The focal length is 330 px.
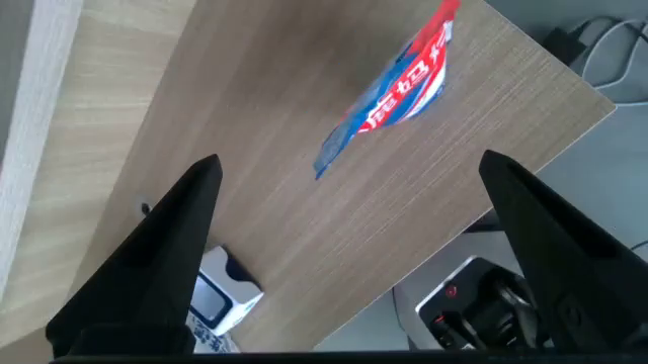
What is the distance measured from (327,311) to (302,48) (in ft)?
1.219

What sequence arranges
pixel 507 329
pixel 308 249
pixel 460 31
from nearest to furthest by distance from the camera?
pixel 460 31 → pixel 308 249 → pixel 507 329

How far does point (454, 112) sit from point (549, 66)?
0.312 feet

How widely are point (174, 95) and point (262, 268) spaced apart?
1.062ft

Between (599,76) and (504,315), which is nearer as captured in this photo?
(599,76)

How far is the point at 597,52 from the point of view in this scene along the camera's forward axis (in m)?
0.843

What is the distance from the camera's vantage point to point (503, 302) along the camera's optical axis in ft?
3.533

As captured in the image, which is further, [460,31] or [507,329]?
[507,329]

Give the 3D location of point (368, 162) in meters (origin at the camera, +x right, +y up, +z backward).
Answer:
(0.057, 0.024, -0.418)

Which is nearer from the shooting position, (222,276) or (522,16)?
(222,276)

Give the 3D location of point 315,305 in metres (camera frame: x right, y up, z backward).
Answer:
(-0.011, -0.185, -0.493)

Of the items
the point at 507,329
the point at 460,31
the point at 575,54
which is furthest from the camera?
the point at 507,329

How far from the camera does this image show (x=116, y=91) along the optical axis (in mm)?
490

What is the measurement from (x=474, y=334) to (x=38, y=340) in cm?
127.8

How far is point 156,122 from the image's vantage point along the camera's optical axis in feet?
1.923

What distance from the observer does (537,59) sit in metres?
0.323

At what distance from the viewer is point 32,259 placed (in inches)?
25.50

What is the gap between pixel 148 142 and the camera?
1.987ft

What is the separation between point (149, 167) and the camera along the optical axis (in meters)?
0.620

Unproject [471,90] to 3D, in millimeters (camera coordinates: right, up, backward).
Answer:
(158, 98, -353)

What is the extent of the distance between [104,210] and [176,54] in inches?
15.28

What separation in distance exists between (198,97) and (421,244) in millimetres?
404

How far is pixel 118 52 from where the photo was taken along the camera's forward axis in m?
0.445
